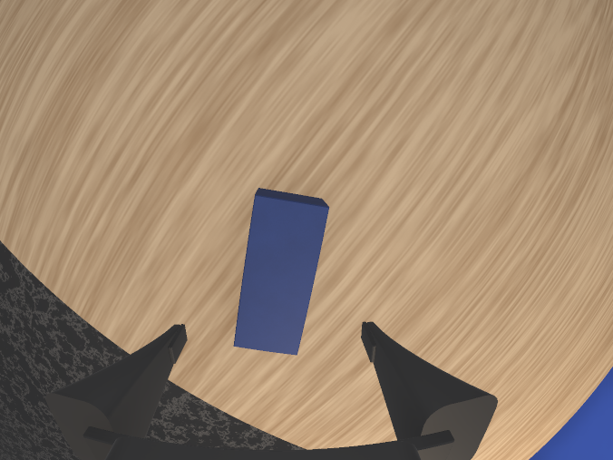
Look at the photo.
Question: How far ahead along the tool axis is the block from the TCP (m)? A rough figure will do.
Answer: 0.05 m forward.

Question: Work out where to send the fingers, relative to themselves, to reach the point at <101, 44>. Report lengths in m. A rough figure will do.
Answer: Roughly 0.15 m left, 0.20 m up and 0.08 m forward.

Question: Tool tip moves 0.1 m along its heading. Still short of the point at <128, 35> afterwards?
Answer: no

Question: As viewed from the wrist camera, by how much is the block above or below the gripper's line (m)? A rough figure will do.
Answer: Estimate: 0.02 m up.

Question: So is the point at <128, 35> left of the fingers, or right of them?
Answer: Going by the photo, left.

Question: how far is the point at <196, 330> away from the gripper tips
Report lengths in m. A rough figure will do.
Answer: 0.13 m, roughly.

